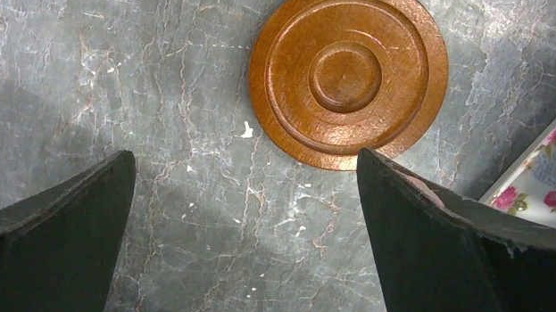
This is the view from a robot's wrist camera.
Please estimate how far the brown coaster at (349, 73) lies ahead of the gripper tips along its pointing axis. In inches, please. 2.9 inches
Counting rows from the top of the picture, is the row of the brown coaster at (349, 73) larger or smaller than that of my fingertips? smaller
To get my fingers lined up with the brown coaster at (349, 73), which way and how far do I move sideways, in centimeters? 5.9 centimeters to the right
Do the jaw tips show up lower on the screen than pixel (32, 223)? no
